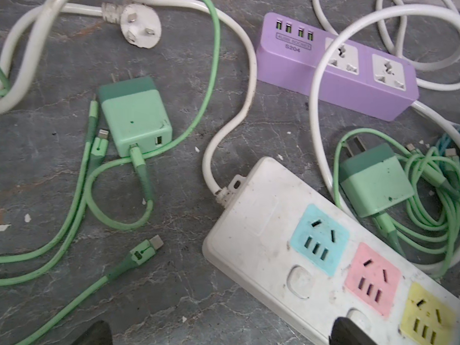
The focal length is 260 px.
[request] The white plug at x=140, y=19: move left or right to align with the gripper?
[reply] Right.
[request] In this image, which way should the gripper move vertically to get farther from the white plug at x=140, y=19? Answer up or down.
[reply] Down.
[request] Taking the power strip at x=282, y=243 as the reference point, is the white plug at x=140, y=19 to the right or to the left in the picture?
[reply] Left.
[request] Would a 3.7 cm advance of the gripper push its fingertips past the spot where they're even with the power strip at x=282, y=243? Reply YES or NO.
[reply] NO.
